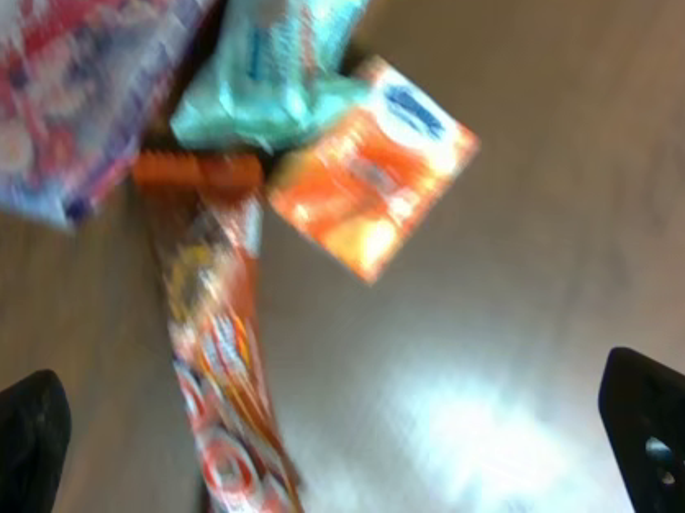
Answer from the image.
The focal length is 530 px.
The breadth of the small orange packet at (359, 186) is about 4.9 cm.
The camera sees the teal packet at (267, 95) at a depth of 18.3 cm.
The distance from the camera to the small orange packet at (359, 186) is 20.3 cm.
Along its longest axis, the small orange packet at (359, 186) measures 7.0 cm.
